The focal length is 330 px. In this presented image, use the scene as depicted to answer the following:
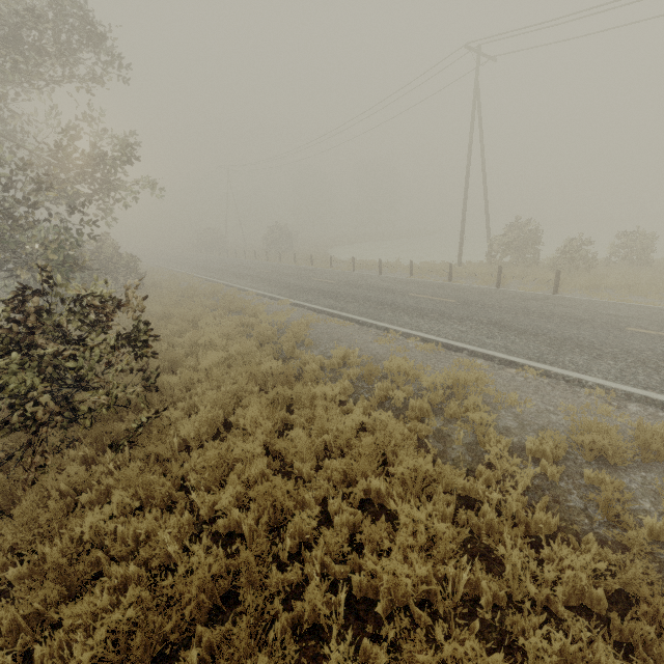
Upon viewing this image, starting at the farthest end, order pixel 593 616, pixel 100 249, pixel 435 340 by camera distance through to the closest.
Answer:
1. pixel 100 249
2. pixel 435 340
3. pixel 593 616

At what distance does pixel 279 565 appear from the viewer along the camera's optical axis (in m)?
3.92

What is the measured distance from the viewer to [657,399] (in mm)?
6062

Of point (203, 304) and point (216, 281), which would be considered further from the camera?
point (216, 281)

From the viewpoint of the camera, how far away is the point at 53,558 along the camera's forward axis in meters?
3.59

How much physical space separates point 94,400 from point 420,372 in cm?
631

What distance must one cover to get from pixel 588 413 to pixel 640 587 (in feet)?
11.1

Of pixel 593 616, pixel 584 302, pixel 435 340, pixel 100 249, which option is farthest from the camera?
pixel 100 249

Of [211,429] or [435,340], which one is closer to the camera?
[211,429]

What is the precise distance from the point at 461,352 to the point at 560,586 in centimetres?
605

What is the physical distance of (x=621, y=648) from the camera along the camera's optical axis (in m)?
2.99

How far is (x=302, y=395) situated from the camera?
684 cm

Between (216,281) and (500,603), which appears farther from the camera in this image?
(216,281)

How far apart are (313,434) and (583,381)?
568 cm

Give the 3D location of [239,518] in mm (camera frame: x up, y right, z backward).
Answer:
(-2428, -1211, -4328)

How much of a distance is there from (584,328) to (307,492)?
29.4ft

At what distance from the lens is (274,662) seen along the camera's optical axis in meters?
3.03

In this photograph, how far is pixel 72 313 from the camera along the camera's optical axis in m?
6.14

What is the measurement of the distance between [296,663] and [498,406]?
501 centimetres

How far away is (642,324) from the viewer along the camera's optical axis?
9.33 m
